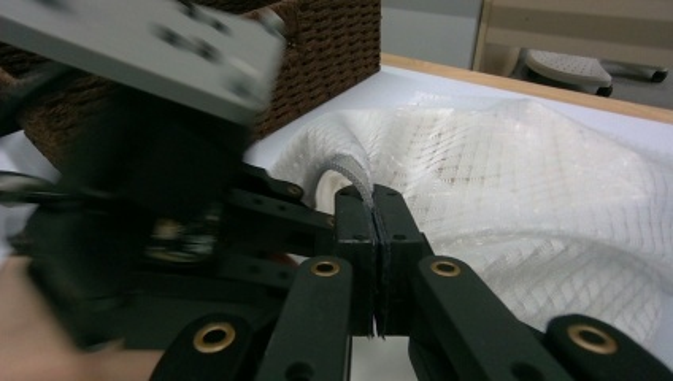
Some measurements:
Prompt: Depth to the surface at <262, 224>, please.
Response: About 13.0 cm.

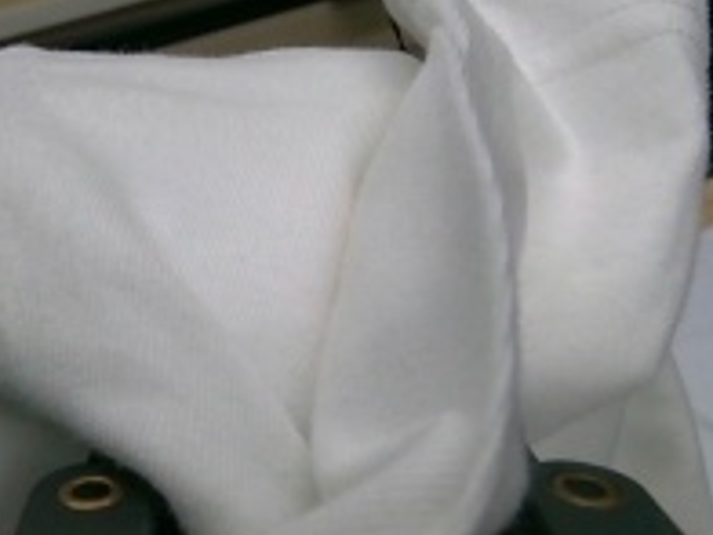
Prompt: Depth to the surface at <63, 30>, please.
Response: About 123.1 cm.

